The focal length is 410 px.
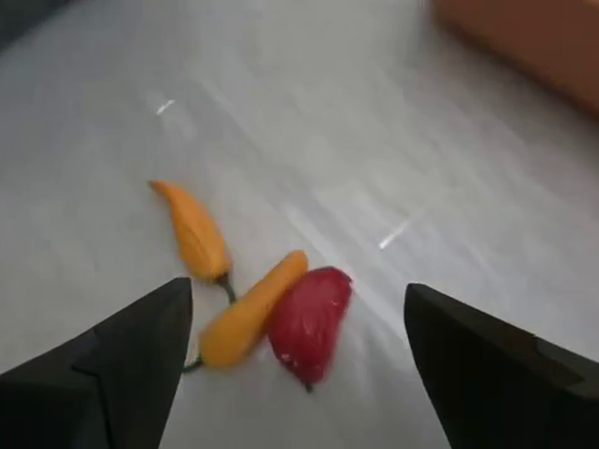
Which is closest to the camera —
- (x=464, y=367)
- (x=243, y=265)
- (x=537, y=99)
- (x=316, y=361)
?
(x=464, y=367)

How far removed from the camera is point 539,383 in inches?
2.56

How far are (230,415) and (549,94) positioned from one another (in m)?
0.19

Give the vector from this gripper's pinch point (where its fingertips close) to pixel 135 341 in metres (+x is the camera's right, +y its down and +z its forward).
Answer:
(-0.029, 0.001, -0.042)

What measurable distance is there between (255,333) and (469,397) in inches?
3.26

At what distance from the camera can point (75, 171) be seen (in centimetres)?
18.3

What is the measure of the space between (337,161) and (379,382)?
9.2 centimetres

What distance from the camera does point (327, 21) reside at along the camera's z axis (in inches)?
8.18

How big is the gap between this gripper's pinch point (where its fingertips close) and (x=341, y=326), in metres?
0.05

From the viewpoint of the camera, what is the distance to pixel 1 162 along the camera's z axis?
0.609 ft

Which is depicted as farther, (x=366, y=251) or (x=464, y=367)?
(x=366, y=251)

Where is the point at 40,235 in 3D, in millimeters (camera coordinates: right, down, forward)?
(-117, 5, 172)

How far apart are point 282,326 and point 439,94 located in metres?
0.13

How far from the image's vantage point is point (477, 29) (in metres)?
0.18

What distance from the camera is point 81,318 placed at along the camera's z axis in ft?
0.52

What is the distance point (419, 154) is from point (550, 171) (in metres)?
0.05

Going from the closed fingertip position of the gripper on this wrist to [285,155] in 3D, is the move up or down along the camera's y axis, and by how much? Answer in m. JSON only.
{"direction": "up", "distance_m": 0.050}

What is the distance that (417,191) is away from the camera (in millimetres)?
176

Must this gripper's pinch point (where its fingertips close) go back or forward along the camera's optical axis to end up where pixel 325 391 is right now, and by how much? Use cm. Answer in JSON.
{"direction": "forward", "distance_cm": 4.0}

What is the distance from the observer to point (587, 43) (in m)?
0.15

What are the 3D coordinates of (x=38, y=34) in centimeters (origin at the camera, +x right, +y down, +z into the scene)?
(-14.6, -10.6, 21.3)

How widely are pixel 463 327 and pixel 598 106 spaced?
0.14 m

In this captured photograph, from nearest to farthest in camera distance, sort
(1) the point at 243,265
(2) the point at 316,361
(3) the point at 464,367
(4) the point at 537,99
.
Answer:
(3) the point at 464,367
(2) the point at 316,361
(1) the point at 243,265
(4) the point at 537,99

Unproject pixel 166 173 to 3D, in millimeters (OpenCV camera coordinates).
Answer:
(-61, -23, 181)

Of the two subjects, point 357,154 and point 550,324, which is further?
point 357,154

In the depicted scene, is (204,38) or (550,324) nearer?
(550,324)

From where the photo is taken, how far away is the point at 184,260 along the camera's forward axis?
0.523 feet
